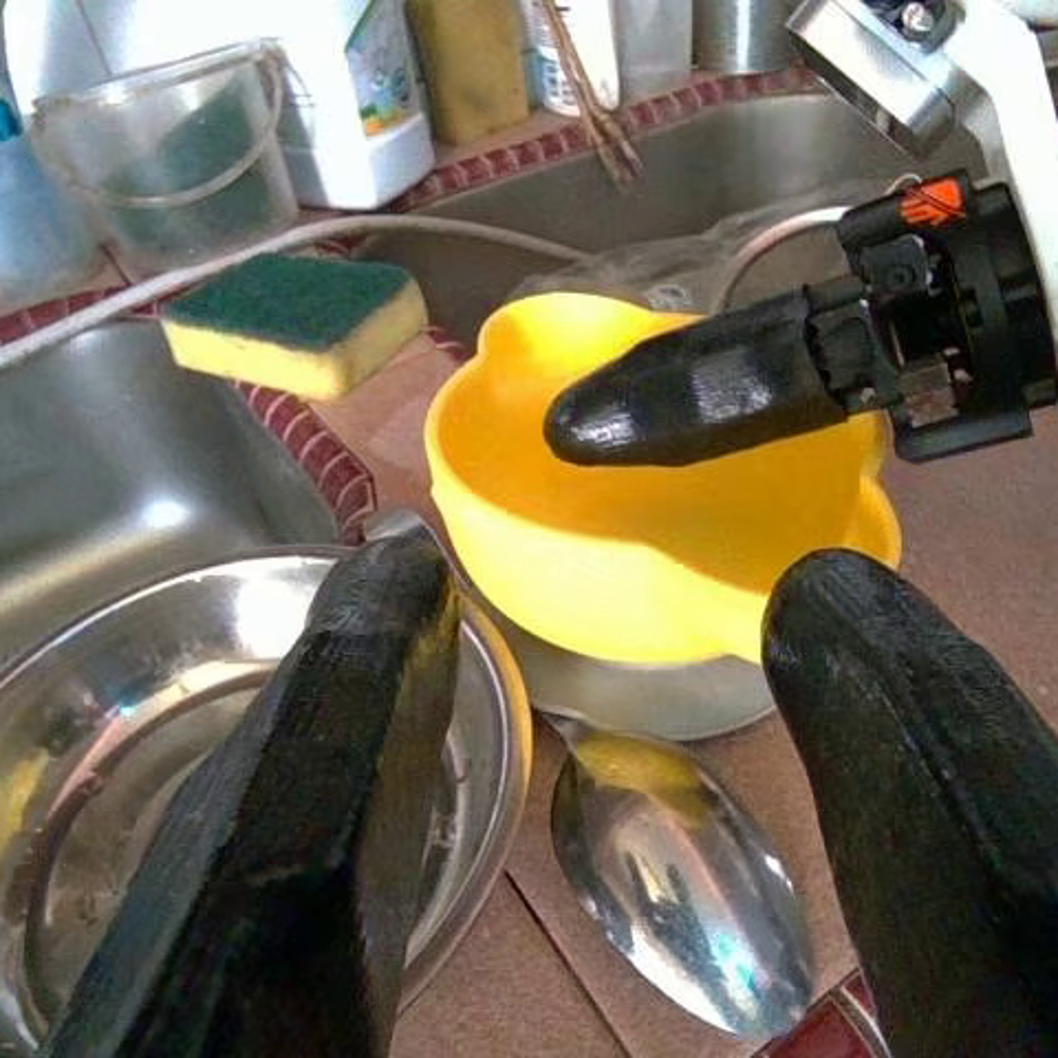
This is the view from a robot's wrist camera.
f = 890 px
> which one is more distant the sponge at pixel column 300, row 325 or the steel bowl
the sponge
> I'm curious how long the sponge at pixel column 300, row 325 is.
111mm
